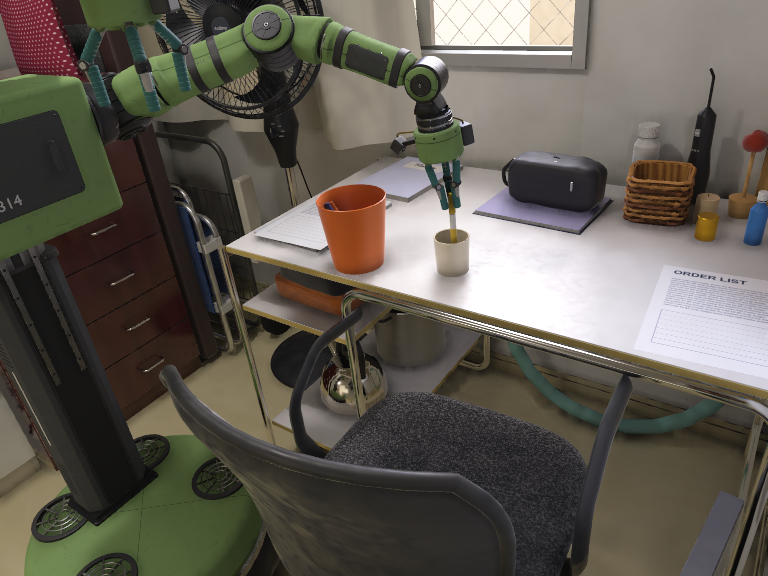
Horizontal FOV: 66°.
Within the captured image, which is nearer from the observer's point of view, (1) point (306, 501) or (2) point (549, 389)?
(1) point (306, 501)

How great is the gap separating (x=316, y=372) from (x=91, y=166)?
1.253 meters

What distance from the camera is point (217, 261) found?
2.191 metres

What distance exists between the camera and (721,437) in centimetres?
171.2

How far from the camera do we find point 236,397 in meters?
2.089

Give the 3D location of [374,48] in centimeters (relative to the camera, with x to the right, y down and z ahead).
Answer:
(-1.6, -40.0, 99.6)

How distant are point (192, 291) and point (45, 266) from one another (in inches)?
38.56

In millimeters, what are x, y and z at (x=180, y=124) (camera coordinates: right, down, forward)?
(-839, -674, 2462)

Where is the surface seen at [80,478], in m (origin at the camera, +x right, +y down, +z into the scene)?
(-0.674, 0.423, 1.325)

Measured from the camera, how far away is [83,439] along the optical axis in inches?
51.04

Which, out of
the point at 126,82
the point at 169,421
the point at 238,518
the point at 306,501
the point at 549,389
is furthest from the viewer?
the point at 169,421

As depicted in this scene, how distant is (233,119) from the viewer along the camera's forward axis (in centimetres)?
210.6

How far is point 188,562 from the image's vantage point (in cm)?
126.4

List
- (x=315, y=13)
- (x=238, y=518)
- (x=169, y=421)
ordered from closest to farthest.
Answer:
(x=238, y=518)
(x=315, y=13)
(x=169, y=421)

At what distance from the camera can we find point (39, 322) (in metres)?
1.160

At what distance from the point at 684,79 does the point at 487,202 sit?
1.686ft

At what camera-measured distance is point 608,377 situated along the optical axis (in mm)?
1850

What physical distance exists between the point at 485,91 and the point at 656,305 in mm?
844

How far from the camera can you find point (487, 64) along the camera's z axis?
1586 mm

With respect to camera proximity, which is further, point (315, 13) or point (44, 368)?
point (315, 13)

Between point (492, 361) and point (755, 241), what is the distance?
1025 mm

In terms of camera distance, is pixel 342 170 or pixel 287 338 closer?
pixel 342 170

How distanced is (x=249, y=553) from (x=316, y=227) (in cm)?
76.5
